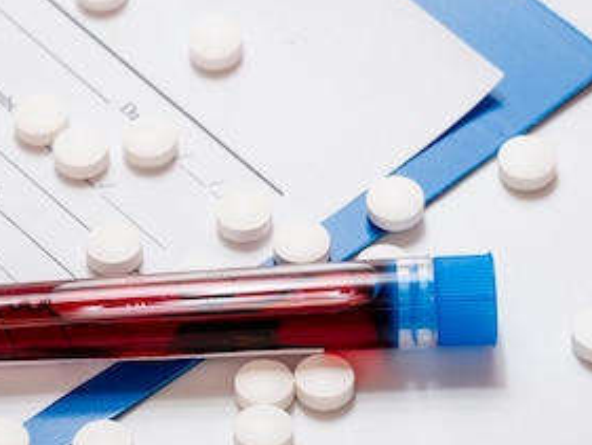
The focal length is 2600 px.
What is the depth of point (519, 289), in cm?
49.0
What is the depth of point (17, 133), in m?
0.509
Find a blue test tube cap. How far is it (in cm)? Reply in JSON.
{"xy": [466, 300], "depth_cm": 47.8}
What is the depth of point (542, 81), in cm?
50.9
